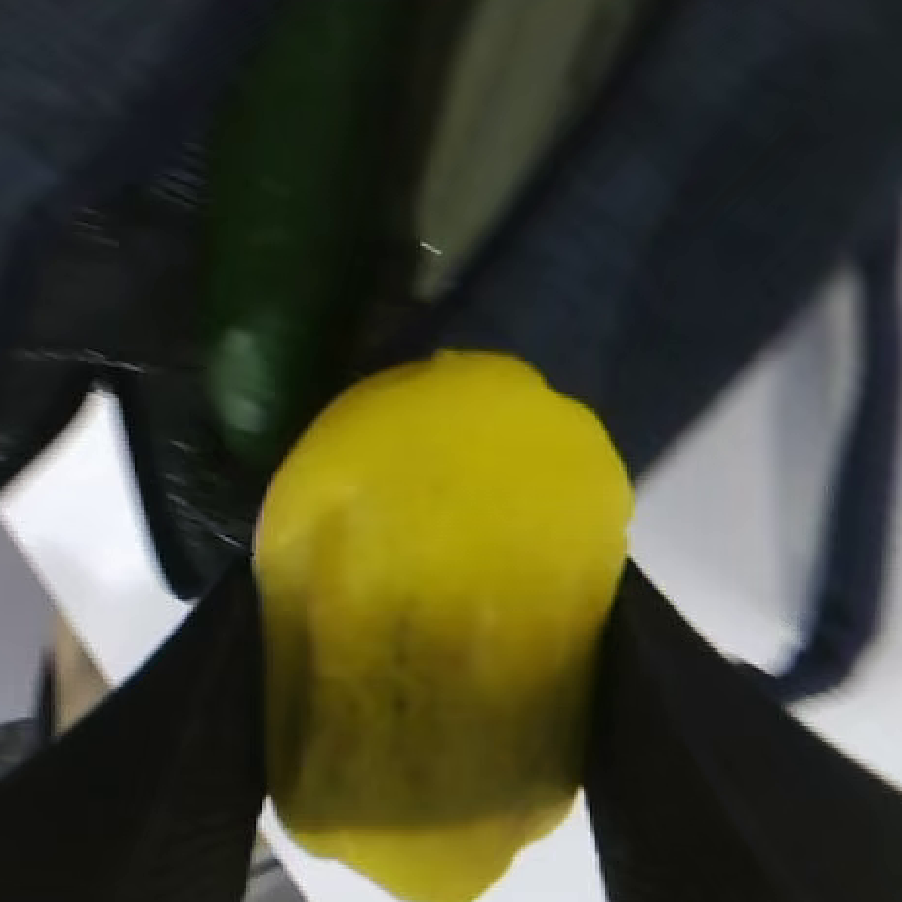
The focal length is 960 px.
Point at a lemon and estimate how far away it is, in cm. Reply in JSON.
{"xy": [442, 528], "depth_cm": 10.3}
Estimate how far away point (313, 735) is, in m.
0.105
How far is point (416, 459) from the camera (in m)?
0.106
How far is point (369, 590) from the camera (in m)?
0.103
